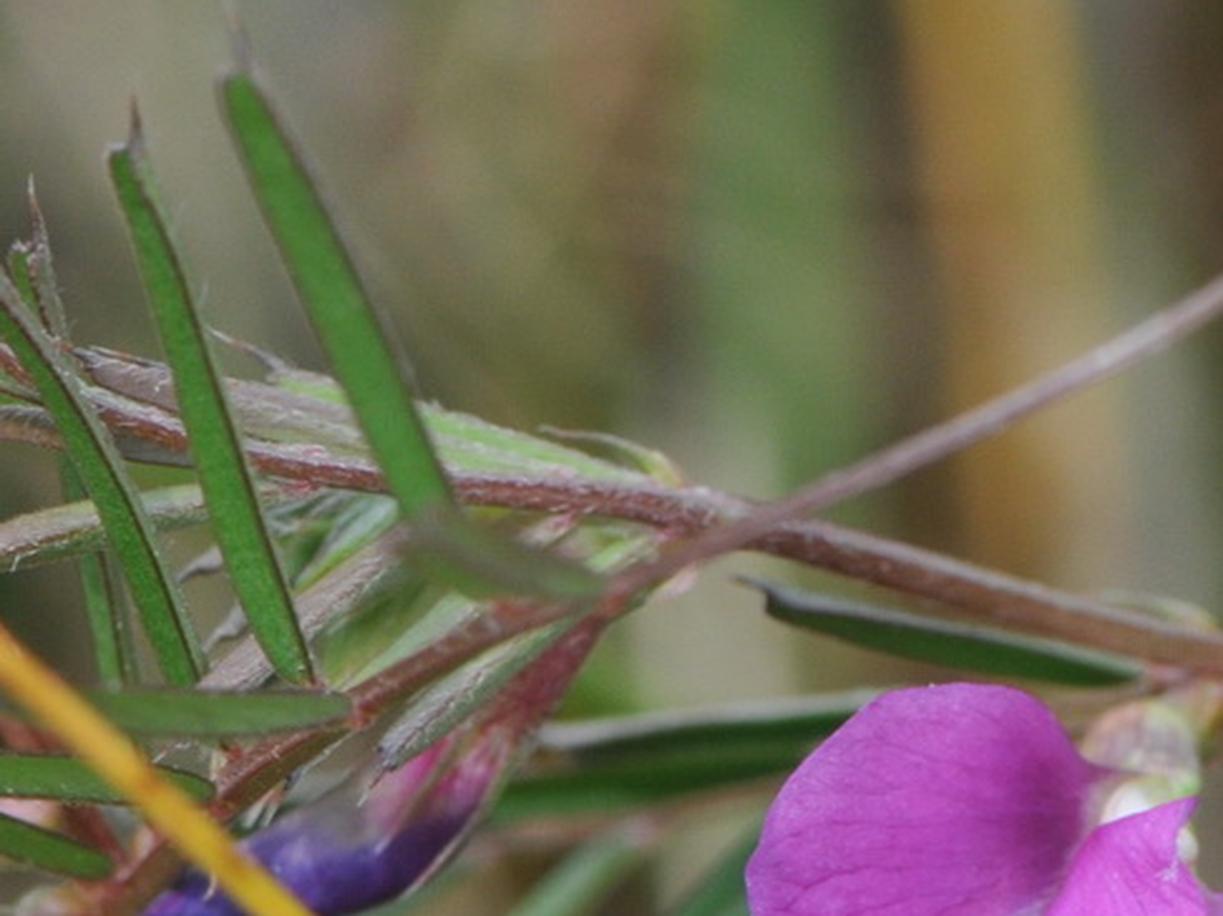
camera range to the dark purple bud tip at 320,869 ... 11 cm
